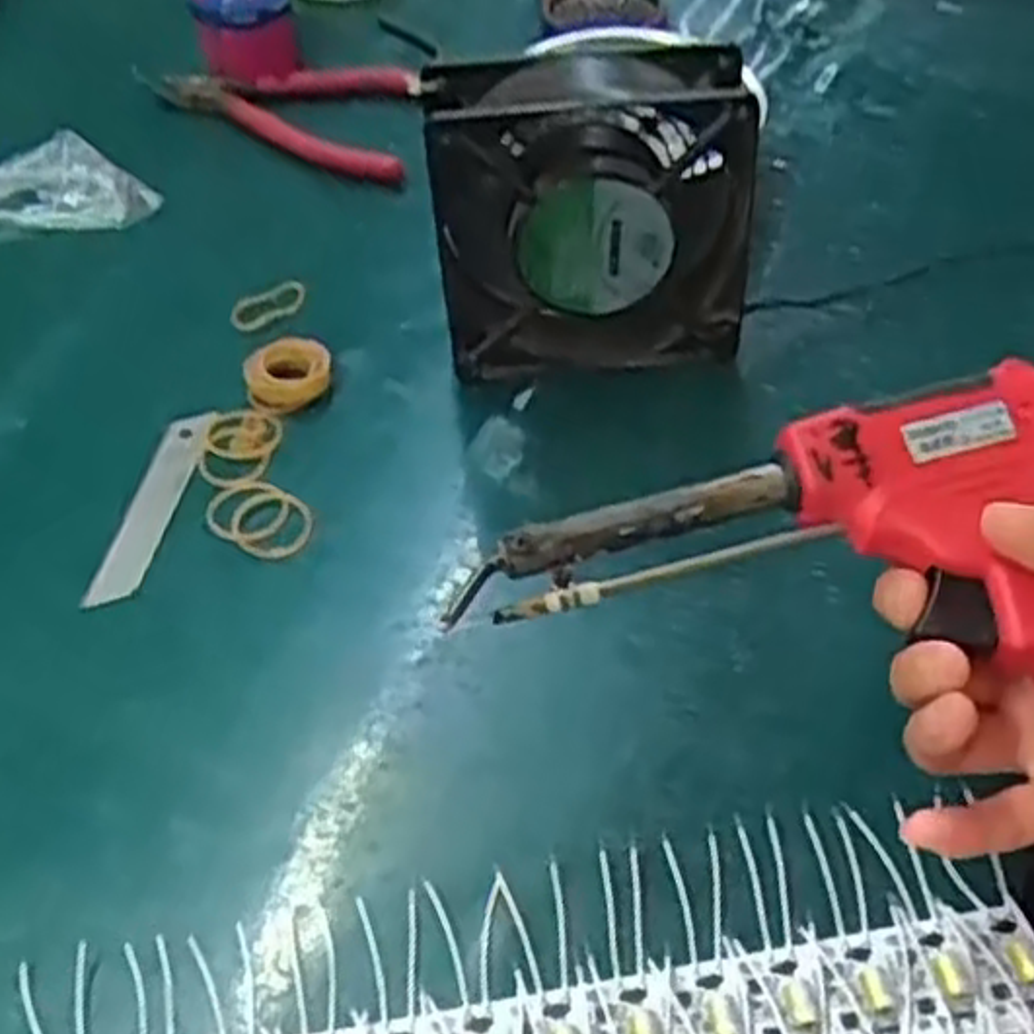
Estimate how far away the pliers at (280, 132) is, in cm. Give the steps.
Edge pixels: (147, 82), (404, 181)
Physical size across the view: about 14.0 cm
Size in the image = sqrt((404 - 147)^2 + (181 - 82)^2) = 275 px
Focal length: about 1270 px
Depth = focal length * physical size / size in the image = 1270 * 14.0 / 275 = 64.7 cm
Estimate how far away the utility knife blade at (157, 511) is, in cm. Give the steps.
Edge pixels: (199, 414), (105, 605)
Physical size across the view: about 8.3 cm
Size in the image = sqrt((199 - 105)^2 + (605 - 414)^2) = 213 px
Depth = focal length * physical size / size in the image = 1270 * 8.3 / 213 = 49.5 cm
